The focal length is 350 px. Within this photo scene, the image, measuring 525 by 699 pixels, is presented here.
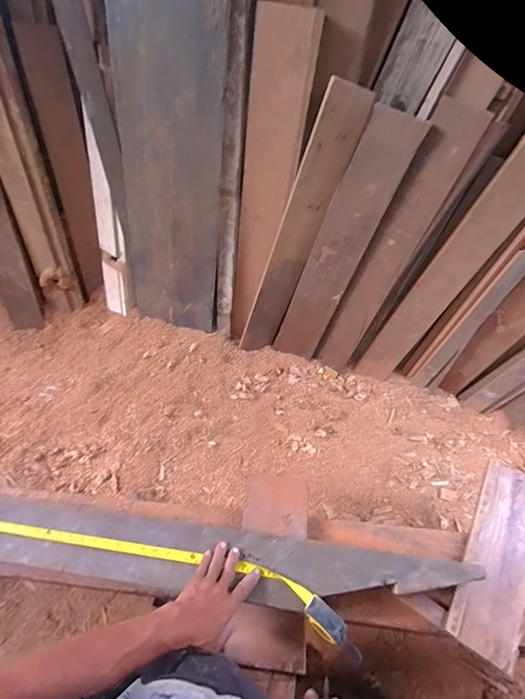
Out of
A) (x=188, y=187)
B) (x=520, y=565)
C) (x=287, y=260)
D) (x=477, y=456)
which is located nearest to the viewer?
(x=520, y=565)

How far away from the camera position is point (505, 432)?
117.1 cm

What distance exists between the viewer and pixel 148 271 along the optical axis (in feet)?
3.692

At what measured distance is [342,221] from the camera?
2.930 ft

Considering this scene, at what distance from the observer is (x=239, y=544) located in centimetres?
67.0

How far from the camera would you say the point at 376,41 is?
2.409 feet

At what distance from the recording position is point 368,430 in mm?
1076

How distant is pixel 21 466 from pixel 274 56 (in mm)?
1269

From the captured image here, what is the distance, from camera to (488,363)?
1087mm

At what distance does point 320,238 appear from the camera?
0.934 metres

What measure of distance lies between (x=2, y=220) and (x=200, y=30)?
0.838 m

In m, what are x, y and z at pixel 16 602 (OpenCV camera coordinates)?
(-0.874, 0.901, 1.231)

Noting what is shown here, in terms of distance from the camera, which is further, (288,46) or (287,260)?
(287,260)

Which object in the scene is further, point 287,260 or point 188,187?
point 287,260

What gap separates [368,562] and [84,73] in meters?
1.233

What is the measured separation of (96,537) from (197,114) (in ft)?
3.127

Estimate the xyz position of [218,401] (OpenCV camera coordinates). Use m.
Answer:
(-0.144, 0.168, 1.123)

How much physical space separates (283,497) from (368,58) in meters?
0.979

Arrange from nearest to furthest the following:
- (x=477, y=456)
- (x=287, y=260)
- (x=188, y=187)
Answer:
(x=188, y=187) < (x=287, y=260) < (x=477, y=456)

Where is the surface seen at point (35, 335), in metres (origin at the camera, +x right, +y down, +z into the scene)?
(-0.886, -0.053, 1.349)

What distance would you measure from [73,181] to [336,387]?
1.078m

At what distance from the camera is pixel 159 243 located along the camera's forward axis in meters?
1.037

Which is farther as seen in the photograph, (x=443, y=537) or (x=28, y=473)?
(x=28, y=473)
